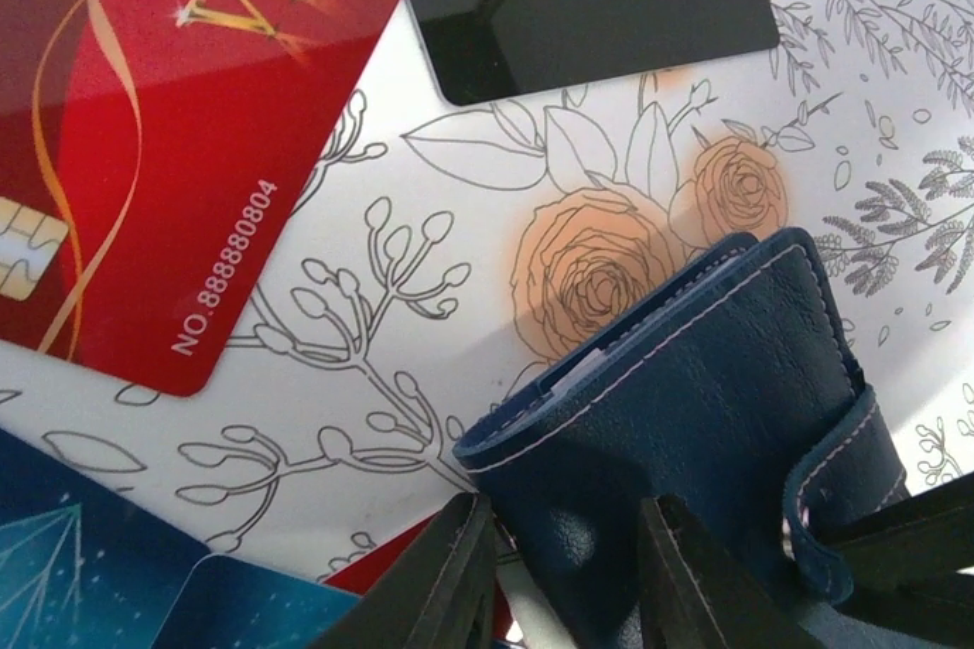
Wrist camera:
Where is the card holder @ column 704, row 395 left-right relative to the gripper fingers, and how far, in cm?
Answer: My estimate is 2.4 centimetres to the right.
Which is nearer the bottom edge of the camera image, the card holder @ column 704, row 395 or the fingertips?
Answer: The fingertips are nearer the bottom of the camera image than the card holder @ column 704, row 395.
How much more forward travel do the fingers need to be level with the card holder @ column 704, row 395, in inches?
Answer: Approximately 0.8 inches.
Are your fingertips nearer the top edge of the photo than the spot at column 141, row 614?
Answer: Yes.
